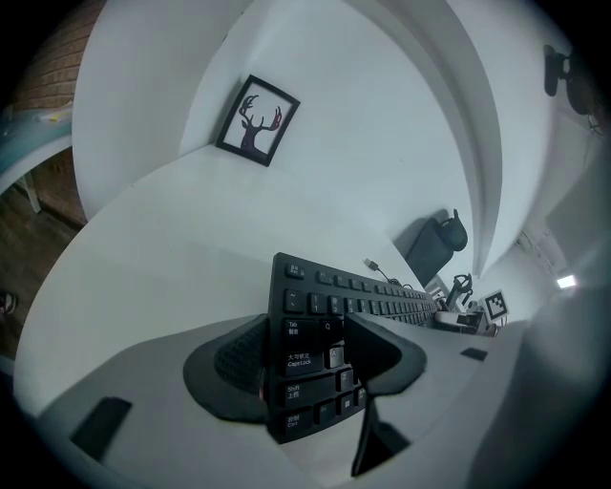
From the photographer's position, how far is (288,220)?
0.237 metres

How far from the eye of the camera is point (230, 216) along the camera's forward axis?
16.5cm

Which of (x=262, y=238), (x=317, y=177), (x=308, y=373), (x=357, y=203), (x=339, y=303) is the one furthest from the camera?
(x=357, y=203)

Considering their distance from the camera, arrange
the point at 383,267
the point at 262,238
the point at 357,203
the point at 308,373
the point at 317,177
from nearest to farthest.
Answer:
the point at 308,373
the point at 262,238
the point at 383,267
the point at 317,177
the point at 357,203

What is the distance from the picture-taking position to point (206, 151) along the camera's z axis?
24.4 cm

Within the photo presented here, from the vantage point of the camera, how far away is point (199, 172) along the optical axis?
0.606 ft

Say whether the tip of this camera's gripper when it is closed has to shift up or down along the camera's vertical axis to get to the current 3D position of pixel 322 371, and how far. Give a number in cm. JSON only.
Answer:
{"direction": "down", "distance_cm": 4.4}

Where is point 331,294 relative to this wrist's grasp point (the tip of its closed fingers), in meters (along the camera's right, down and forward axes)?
(0.013, -0.010, 0.006)

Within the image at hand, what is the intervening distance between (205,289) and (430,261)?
1115 millimetres

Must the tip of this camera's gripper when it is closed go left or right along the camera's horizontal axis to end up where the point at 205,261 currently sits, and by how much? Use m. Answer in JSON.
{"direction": "left", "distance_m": 0.097}

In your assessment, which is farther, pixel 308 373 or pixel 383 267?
pixel 383 267

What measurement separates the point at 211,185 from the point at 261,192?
0.290ft

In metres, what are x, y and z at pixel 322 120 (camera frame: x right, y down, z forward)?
(0.044, -0.350, 0.337)

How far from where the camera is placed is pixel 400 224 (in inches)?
27.18

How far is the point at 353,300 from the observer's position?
121mm

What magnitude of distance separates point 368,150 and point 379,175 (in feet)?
0.369

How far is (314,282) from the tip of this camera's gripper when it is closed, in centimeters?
2.2

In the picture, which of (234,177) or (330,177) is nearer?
(234,177)

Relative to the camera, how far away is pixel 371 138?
0.386 metres

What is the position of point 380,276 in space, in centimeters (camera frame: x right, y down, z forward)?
(16.2, 7.4, 29.3)

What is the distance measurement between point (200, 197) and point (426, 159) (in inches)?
30.04

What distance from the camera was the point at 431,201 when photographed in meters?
0.616

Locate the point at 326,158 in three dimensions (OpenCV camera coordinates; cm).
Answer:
(6.4, -27.1, 41.7)

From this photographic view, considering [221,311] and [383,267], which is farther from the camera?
[383,267]

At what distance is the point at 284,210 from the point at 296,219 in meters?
0.027

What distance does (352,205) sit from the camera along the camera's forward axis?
0.561 metres

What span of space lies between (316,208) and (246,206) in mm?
186
